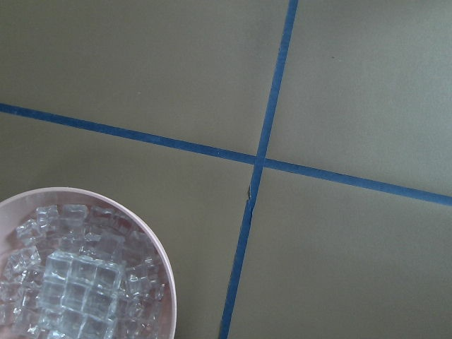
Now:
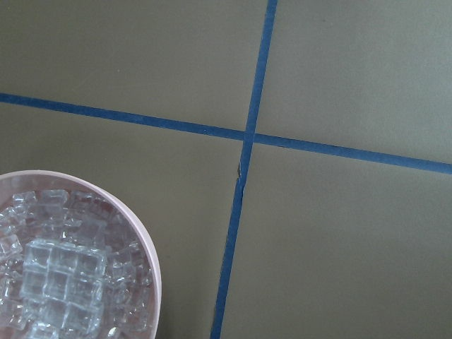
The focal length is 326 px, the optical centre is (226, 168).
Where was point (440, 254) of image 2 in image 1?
[434, 279]
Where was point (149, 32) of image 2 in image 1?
[170, 59]
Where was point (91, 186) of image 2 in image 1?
[113, 203]
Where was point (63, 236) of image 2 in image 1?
[82, 249]
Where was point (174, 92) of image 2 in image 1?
[190, 116]
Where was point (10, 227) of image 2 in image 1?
[31, 238]
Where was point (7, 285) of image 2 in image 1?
[25, 295]
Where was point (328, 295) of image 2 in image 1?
[328, 315]
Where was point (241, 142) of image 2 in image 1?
[252, 166]
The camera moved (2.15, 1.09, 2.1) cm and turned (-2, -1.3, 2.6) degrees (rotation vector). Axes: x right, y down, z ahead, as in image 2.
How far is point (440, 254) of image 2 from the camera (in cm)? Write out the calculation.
Same point in image 1: (434, 279)
Lens distortion: small
Corrected for the turn = (434, 279) rotated by (2, 1.3, -2.6) degrees = (447, 258)
Shift in x = 447 − 440 = 7 px, too small to triangulate
Estimated depth ≈ 33.1 cm
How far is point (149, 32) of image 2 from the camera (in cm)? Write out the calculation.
Same point in image 1: (170, 59)
Lens distortion: small
Corrected for the turn = (170, 59) rotated by (2, 1.3, -2.6) degrees = (172, 49)
Shift in x = 172 − 149 = 23 px
Pixels from centre = 172 − 226 = -54 px
Depth = (focal length × move right − pixels from centre × move ahead) ÷ shift = (326 × 2.15 − (-54) × 2.1) ÷ 23 = (700.9 − (-113.4)) ÷ 23 = 814.3 ÷ 23 = 35.4 cm
